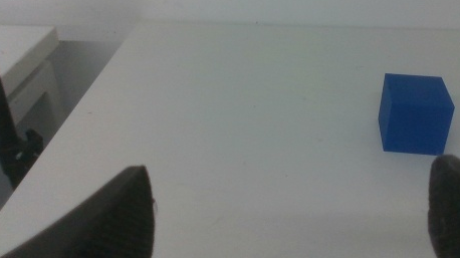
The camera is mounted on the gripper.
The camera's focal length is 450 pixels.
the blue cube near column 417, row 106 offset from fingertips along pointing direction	9 inches
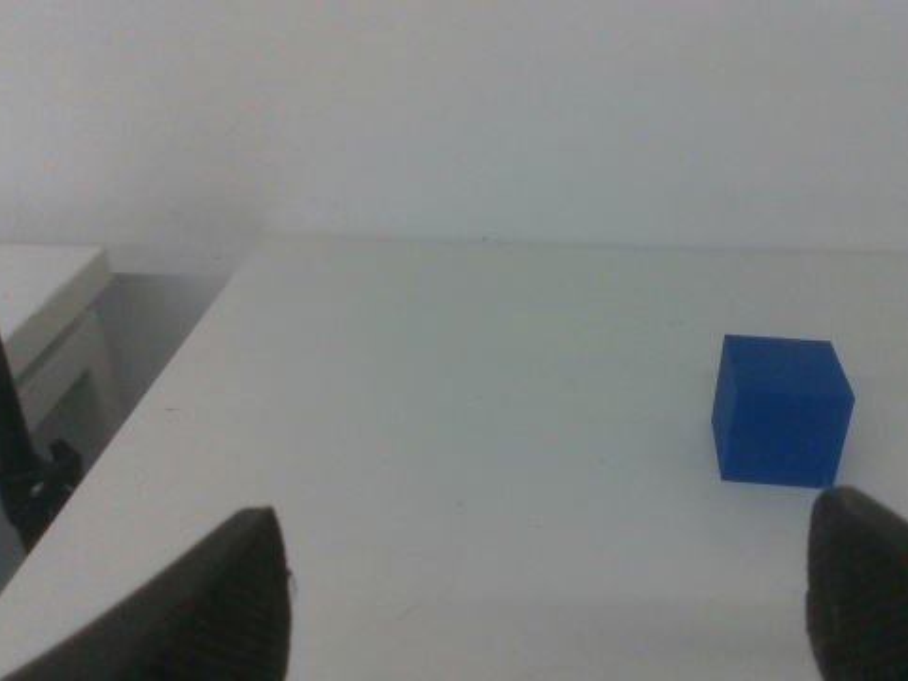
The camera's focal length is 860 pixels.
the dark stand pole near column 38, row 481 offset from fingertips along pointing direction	11 inches
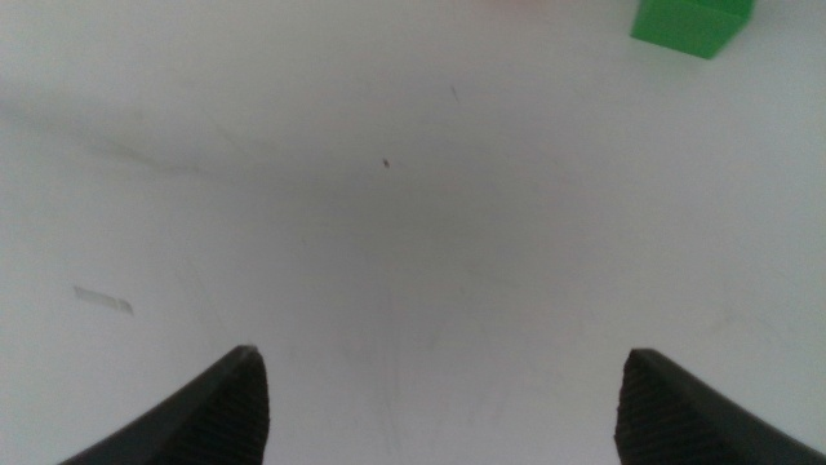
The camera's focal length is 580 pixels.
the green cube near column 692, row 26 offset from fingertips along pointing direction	10 inches
